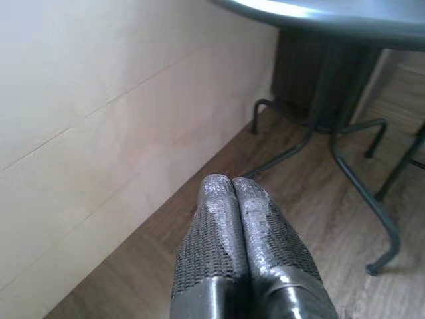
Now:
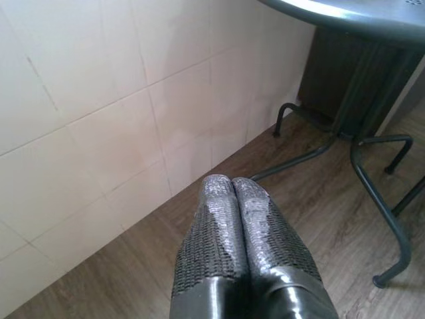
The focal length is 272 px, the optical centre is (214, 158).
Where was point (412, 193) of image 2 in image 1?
[393, 176]
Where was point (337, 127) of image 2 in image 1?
[313, 120]
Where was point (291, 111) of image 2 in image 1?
[265, 106]
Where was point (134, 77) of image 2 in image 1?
[92, 96]
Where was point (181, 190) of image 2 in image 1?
[163, 202]
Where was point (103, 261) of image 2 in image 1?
[88, 291]
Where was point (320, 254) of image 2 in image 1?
[312, 249]
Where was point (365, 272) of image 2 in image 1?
[358, 261]
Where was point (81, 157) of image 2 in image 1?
[45, 190]
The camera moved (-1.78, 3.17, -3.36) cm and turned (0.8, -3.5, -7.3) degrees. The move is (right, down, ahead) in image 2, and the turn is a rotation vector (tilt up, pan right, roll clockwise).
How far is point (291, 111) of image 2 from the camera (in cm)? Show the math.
Match in image 1: (265, 106)
Lens distortion: small
Without the rotation = (265, 106) rotated by (-0.8, 3.5, 7.3) degrees = (288, 117)
Shift in y = 117 - 111 = 6 px, too small to triangulate
Depth by eye ≈ 124.8 cm
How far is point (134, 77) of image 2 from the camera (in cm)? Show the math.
Match in image 1: (92, 96)
Lens distortion: small
Without the rotation = (92, 96) rotated by (-0.8, 3.5, 7.3) degrees = (120, 88)
Shift in x = 120 - 134 = -14 px
Pixels from centre = 120 - 214 = -94 px
Depth = (focal length * move right - pixels from centre * move ahead) / shift = (272 * (-1.78) - (-94) * (-3.36)) / (-14) = (-484.16 - 315.84) / (-14) = -800 / (-14) = 57.1 cm
